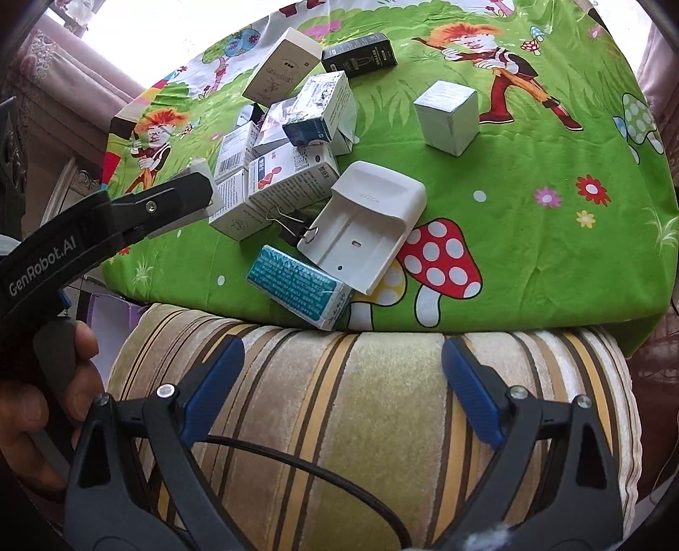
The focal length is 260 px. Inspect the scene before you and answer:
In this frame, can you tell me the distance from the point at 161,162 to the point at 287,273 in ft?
1.429

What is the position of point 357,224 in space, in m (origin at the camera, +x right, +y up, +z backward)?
(0.010, 0.028, -0.189)

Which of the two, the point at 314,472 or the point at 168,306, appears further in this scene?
the point at 168,306

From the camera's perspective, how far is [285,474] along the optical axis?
0.304 feet

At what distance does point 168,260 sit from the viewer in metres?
0.268

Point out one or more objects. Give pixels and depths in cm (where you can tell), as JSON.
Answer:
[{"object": "white plastic tray", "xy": [365, 228], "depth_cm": 18.5}, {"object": "teal box", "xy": [298, 287], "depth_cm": 16.1}, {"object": "black cable", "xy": [322, 470]}, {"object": "striped cushion", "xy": [339, 424], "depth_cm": 10.4}, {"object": "small white cube box", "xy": [444, 116], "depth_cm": 14.7}]

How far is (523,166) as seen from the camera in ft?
0.518

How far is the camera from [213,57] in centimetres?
43.8

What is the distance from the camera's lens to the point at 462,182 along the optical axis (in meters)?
0.173

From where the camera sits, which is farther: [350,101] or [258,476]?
[350,101]

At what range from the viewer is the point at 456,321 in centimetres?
14.8

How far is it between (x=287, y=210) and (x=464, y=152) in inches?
6.00

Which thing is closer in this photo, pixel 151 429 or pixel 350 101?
pixel 151 429

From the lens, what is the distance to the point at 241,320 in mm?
209

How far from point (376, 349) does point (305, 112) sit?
16.2 cm

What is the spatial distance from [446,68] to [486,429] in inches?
12.73

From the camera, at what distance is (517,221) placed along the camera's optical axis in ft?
0.490

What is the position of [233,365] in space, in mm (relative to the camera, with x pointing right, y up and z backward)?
(-48, -44, -99)
